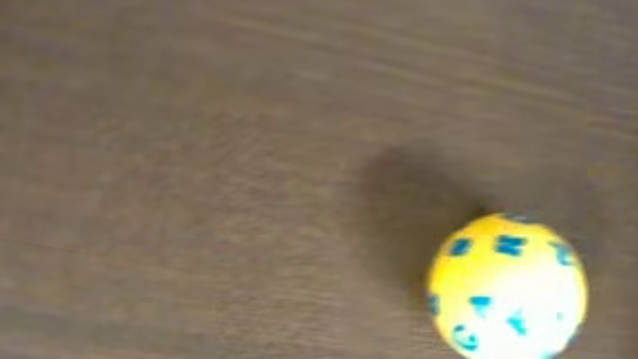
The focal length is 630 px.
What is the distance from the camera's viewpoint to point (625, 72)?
1.113 feet

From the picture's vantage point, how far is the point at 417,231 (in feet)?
1.013

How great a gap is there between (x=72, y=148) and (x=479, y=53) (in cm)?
21.0

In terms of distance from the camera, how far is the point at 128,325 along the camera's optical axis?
0.287m

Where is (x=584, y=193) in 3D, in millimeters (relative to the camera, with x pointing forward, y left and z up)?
(322, -138, -7)

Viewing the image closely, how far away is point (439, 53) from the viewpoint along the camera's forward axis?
33.1cm

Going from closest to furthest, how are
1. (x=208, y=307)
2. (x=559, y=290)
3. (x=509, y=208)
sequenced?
(x=559, y=290), (x=208, y=307), (x=509, y=208)

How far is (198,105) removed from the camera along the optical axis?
12.30 inches

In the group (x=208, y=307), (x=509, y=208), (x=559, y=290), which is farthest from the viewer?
(x=509, y=208)

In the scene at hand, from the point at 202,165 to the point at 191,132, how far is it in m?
0.017

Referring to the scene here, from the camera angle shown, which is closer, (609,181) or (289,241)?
(289,241)

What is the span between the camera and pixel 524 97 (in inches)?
13.00

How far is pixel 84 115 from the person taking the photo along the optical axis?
1.004 ft

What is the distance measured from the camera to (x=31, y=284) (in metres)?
0.287

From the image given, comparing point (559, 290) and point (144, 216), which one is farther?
point (144, 216)

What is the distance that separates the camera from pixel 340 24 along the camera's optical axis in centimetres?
32.9

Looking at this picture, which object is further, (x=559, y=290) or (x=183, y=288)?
(x=183, y=288)

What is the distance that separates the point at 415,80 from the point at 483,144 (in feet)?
0.157

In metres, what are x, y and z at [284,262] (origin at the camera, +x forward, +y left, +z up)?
(0.300, 0.016, -0.040)

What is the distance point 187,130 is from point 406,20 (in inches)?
5.00

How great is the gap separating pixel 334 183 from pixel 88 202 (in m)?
0.116

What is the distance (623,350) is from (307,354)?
159mm

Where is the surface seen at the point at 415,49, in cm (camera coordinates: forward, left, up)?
(33.0, -5.1, 6.7)
